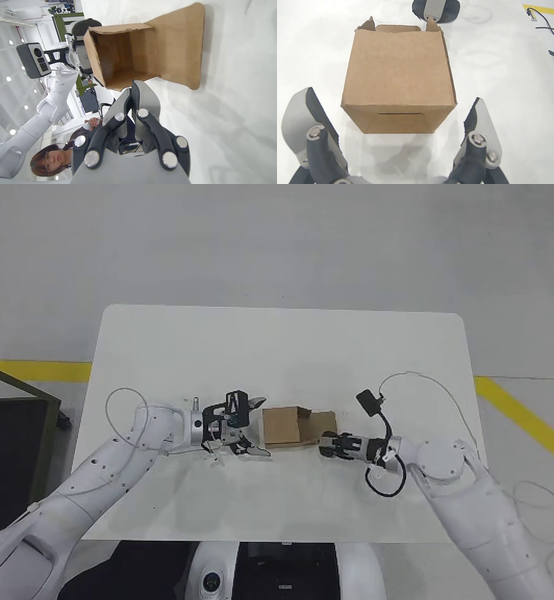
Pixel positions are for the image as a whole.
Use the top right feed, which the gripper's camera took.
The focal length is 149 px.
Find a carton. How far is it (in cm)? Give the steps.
Pixel: (398, 81)
Edges: (345, 79), (452, 79)
Apparent size = 452 - 345 = 107 px
Physical size ~ 8.1 cm
Depth = focal length * physical size / apparent size = 149 * 8.1 / 107 = 11.3 cm
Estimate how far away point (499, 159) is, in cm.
7.9
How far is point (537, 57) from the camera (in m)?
0.235
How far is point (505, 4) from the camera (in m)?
0.309
